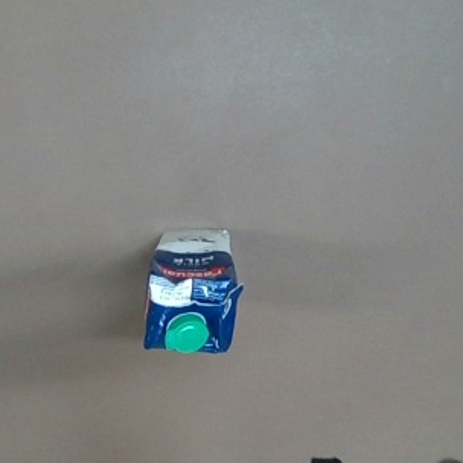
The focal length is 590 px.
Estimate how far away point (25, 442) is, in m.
0.701
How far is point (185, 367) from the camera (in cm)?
67.9
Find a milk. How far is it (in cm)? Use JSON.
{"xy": [194, 291], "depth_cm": 45.7}
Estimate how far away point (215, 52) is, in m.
0.612
